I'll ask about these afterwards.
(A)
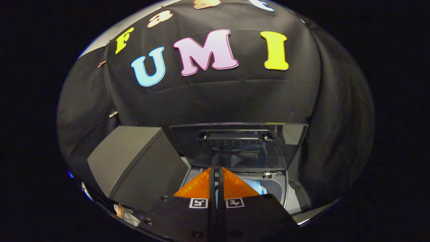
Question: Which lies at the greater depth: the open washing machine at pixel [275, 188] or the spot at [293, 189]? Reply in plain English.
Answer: I'd go with the spot at [293, 189].

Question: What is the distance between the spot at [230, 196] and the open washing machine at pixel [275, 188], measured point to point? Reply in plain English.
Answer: I'd say 29.9 cm.

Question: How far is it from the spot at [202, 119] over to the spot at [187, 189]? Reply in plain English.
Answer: 78.0 cm or so.

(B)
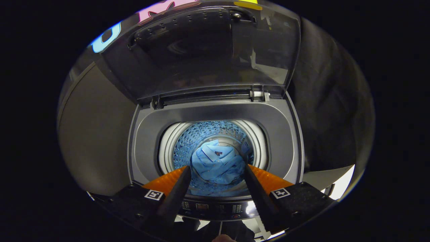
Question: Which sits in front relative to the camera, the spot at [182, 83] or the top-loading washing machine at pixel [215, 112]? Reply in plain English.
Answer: Going with the spot at [182, 83].

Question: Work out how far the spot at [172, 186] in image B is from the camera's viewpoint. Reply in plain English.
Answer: The camera is 8.8 cm from the spot at [172, 186] in image B.

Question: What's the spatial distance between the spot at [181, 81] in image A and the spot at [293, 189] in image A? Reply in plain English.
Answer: Around 123.0 cm, point to point.

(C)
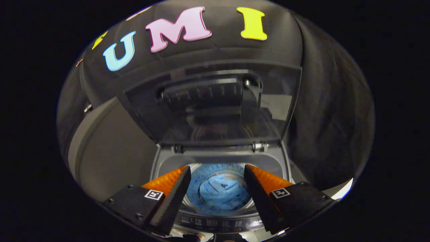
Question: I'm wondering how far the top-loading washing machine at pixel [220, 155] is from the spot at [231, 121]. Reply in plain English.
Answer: Roughly 10.3 cm in a straight line.

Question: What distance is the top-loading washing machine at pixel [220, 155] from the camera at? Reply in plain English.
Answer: 25.4 cm, roughly.

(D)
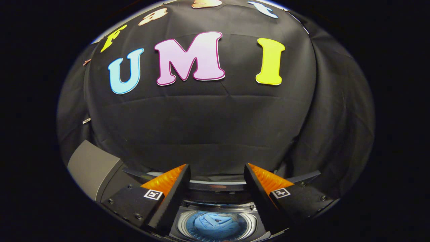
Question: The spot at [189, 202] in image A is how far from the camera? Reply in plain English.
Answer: That's 6.2 cm.

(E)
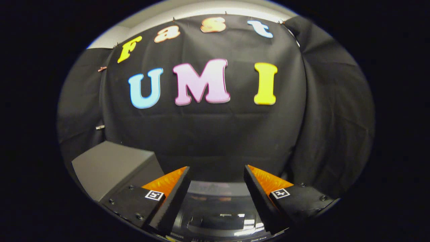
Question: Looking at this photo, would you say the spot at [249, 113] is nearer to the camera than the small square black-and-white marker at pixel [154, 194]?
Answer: Nope

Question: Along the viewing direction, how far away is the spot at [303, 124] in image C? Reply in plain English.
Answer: About 60.2 cm from the camera.

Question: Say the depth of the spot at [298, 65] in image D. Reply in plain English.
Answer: Its depth is about 44.4 cm.

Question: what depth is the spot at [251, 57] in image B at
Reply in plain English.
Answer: It's 12.6 cm away.

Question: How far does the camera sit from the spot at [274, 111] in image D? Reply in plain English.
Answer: It's roughly 61.1 cm from the lens.

